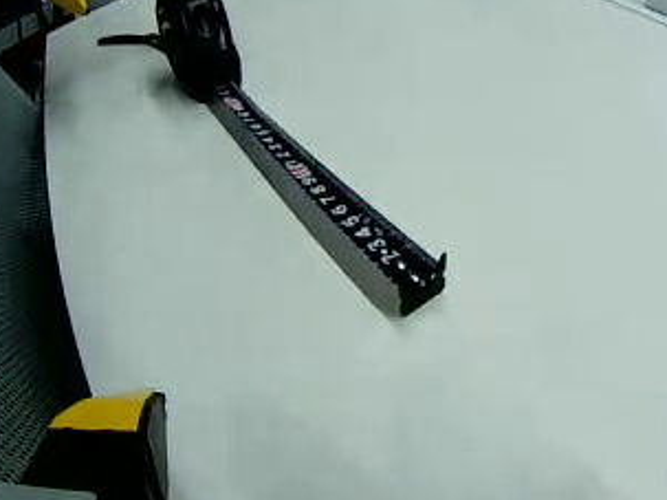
Looking at pixel <95, 53> and pixel <430, 192>, the camera sits closer to pixel <430, 192>.
Looking at pixel <395, 406> and pixel <439, 7>, the camera sits closer to pixel <395, 406>.
Pixel <527, 410> lies at a distance from pixel <630, 397> of about 4.5 cm.
The z-distance from the camera to pixel <630, 397> is 15.5 cm.
A string stretched from pixel <95, 53> to pixel <430, 192> would measure 42.3 cm.
